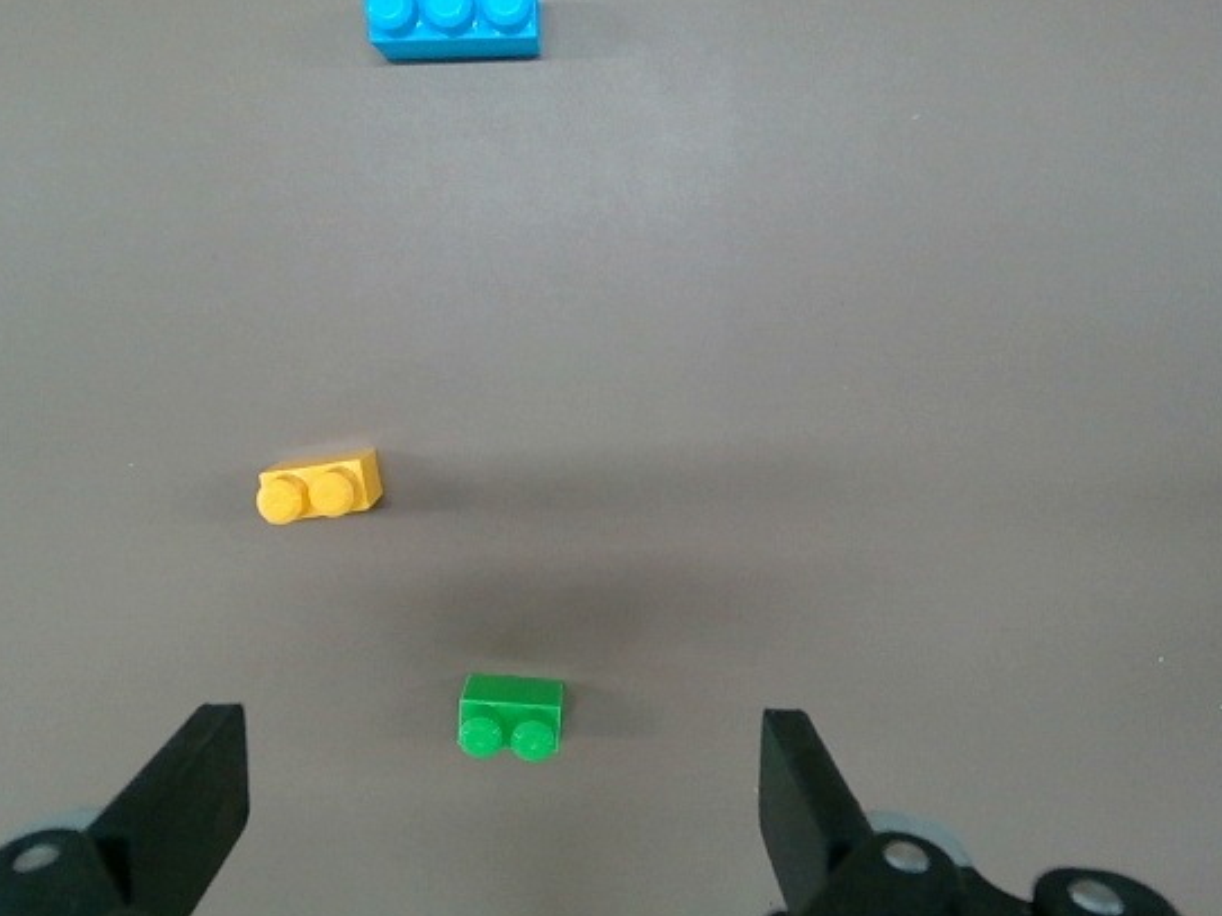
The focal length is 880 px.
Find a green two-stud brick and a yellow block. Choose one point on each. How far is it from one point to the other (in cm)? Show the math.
Green two-stud brick: pixel (511, 719), depth ≈ 53.1 cm
Yellow block: pixel (320, 489), depth ≈ 50.8 cm
Gap across the image ≈ 18.0 cm
Depth gap = 53.1 - 50.8 = 2.3 cm
Total distance = √(gap across the image² + depth gap²) = √(18.0² + 2.3²) = 18.1 cm
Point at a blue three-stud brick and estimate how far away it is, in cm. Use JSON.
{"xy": [455, 16], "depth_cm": 47.6}
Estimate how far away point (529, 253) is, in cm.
53.5
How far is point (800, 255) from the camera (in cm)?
53.2
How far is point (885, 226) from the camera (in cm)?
52.9
